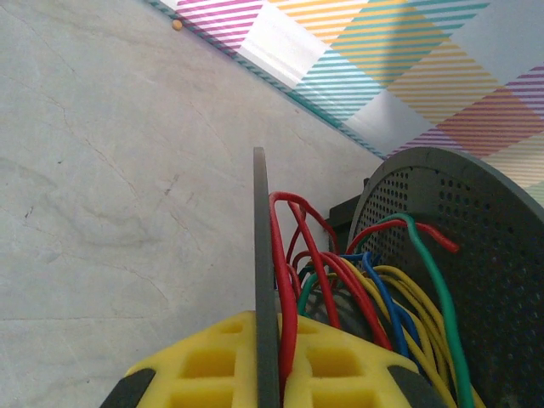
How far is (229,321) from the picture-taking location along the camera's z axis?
0.08 meters

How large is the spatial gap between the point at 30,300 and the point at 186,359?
0.25 m

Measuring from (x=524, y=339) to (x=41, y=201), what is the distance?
1.051ft

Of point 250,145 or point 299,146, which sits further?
point 299,146

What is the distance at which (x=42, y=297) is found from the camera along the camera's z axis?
25.6 centimetres

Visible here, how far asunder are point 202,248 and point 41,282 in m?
0.13

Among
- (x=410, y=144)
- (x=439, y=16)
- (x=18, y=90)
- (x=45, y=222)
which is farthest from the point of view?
(x=410, y=144)

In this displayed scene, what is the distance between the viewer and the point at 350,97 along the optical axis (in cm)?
43.7

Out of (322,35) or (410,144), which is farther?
(410,144)

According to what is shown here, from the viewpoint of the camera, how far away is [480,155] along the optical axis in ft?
1.49

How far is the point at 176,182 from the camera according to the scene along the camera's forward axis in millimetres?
335

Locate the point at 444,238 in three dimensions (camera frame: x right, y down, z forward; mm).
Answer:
(59, 11, 111)

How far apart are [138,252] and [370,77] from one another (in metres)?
0.33

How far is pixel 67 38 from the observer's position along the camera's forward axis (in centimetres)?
32.8

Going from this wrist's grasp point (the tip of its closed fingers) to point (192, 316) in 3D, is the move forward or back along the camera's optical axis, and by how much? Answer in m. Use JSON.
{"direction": "forward", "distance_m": 0.210}

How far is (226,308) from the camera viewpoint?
12.54 inches

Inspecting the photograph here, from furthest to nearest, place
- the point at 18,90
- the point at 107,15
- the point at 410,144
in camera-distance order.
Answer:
the point at 410,144 → the point at 107,15 → the point at 18,90

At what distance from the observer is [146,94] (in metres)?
0.35

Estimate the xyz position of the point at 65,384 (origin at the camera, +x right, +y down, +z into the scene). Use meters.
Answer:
(-0.151, 0.134, 0.247)

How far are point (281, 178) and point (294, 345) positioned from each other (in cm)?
33.1

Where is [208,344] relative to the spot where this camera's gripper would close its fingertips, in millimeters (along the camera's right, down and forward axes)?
(-14, -5, -20)

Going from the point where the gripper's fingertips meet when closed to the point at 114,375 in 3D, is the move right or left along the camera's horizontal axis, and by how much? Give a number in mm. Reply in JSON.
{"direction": "left", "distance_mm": 122}

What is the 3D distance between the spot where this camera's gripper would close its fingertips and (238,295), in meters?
0.24

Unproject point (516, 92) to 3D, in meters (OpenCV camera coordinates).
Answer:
(0.274, -0.124, 0.364)

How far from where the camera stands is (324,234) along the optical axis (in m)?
0.40

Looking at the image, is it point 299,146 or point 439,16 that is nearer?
point 439,16

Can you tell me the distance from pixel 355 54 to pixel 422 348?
0.36m
